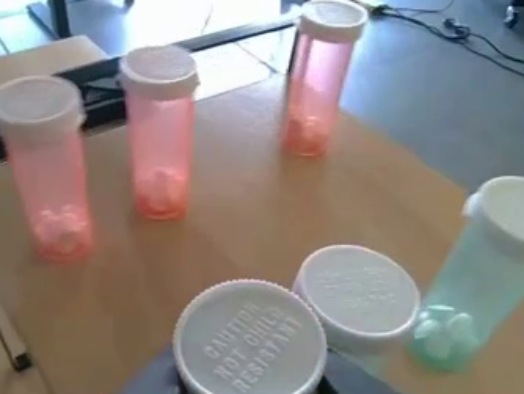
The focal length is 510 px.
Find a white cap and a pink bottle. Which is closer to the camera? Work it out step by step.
White cap: at (248, 333), depth ≈ 9.0 cm
Pink bottle: at (159, 74), depth ≈ 16.7 cm
Comparison: 9.0 < 16.7
Answer: white cap
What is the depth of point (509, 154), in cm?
195.7
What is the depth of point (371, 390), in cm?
8.1
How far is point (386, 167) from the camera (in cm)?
24.0
